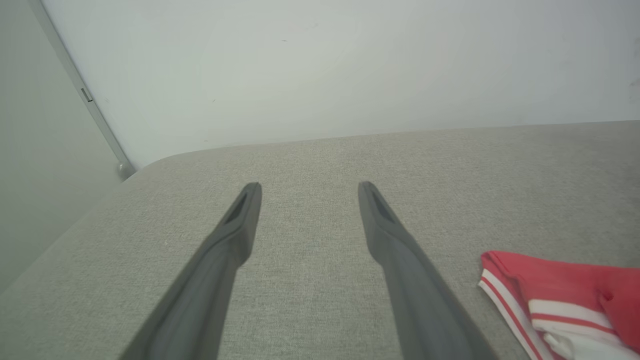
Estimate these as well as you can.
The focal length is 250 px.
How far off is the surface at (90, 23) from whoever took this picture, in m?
around 0.549 m

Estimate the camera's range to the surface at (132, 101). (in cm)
around 65.6 cm

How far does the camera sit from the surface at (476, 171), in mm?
around 308 mm

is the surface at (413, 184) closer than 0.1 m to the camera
no

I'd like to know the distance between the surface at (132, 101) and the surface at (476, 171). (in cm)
around 81.5 cm

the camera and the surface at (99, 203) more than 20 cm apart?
yes

